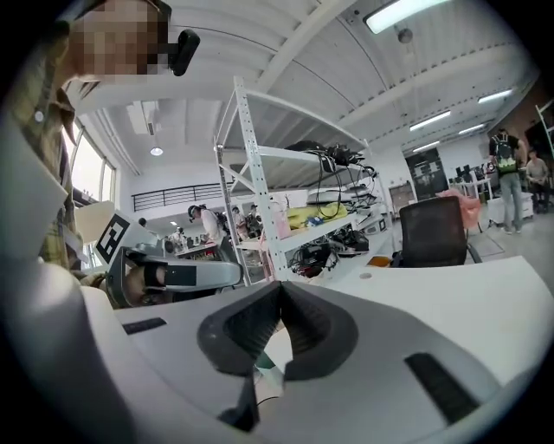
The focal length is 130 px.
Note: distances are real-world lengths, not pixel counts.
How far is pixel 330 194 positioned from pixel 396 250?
158.6cm

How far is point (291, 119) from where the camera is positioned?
2.932 ft

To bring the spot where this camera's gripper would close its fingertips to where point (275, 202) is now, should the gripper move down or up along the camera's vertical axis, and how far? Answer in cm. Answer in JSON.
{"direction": "up", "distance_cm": 12.3}

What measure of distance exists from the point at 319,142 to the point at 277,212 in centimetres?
121.3

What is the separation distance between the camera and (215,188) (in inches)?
237.44

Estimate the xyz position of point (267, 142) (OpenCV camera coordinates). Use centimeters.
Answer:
(-14.5, -71.7, 115.3)

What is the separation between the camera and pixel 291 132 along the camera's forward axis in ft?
3.520

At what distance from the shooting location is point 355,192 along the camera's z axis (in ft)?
4.850

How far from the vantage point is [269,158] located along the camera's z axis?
1.910 feet

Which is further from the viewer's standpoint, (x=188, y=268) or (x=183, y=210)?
(x=183, y=210)

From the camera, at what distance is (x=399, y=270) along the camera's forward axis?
1.477 feet

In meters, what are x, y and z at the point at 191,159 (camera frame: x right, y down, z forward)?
(-4.371, -2.824, 5.304)

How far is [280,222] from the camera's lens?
563mm

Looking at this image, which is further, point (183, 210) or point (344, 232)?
point (183, 210)

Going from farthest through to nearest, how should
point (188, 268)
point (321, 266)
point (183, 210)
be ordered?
point (183, 210) → point (321, 266) → point (188, 268)

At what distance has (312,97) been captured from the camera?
1677 millimetres

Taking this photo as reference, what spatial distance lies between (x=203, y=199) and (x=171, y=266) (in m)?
6.638

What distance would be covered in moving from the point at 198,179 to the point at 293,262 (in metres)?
6.463

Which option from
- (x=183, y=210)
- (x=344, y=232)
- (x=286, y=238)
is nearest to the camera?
(x=286, y=238)

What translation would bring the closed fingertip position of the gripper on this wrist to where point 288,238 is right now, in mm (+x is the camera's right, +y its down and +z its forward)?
(34, 36, 436)

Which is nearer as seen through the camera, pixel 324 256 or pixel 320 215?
pixel 320 215

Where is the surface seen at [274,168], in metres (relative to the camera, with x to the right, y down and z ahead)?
(-0.046, -0.308, 0.796)

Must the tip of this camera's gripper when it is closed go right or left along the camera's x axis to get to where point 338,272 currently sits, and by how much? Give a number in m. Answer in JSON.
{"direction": "right", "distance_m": 0.407}

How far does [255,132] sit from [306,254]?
113.4 cm

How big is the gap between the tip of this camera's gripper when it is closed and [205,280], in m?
0.070

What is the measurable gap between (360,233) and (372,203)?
409 millimetres

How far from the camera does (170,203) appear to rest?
486.3 centimetres
